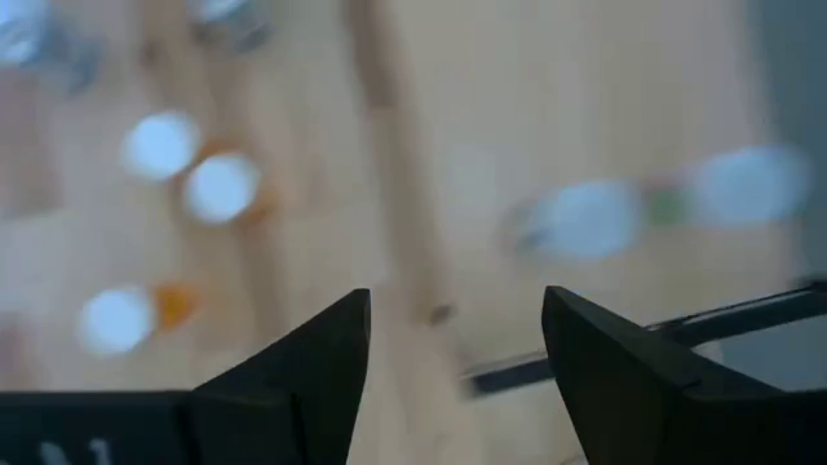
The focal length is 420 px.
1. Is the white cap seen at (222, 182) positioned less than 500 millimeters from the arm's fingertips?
Yes
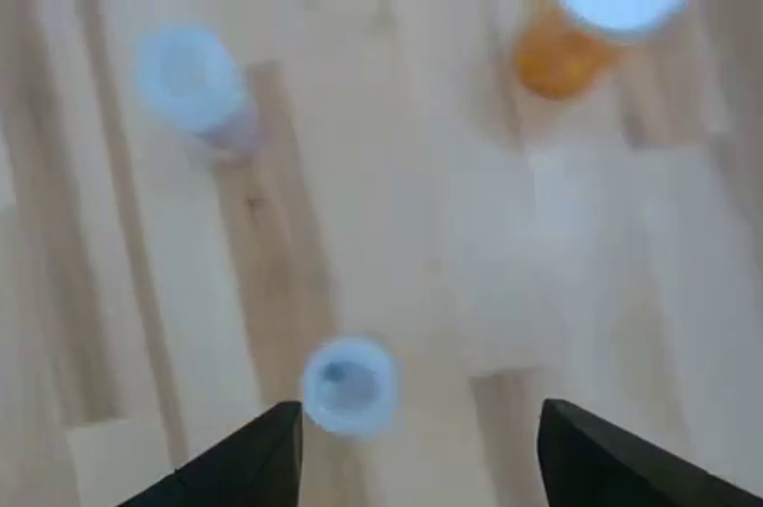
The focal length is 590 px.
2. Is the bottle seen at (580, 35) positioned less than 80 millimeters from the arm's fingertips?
No
